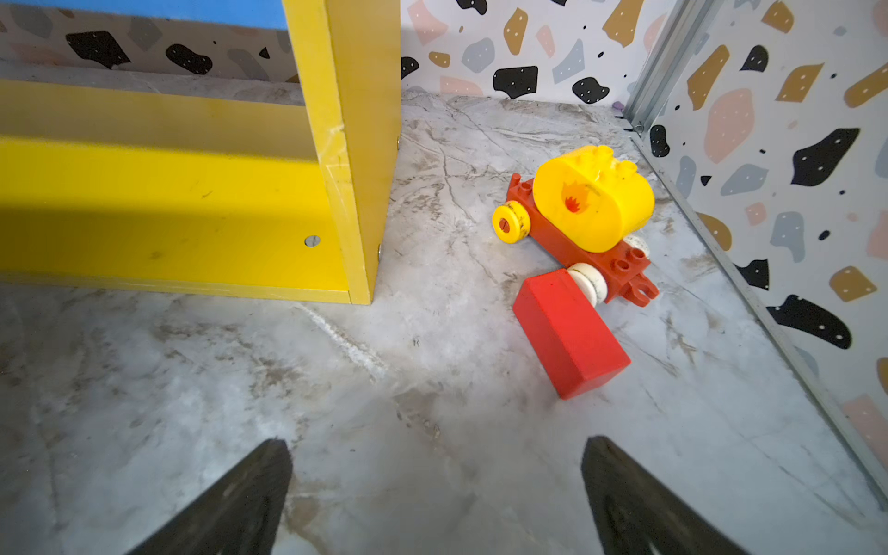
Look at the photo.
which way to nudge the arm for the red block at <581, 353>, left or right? Right
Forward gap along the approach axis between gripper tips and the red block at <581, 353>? About 58 mm
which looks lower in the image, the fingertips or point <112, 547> Point <112, 547>
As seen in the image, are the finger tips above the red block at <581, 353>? No
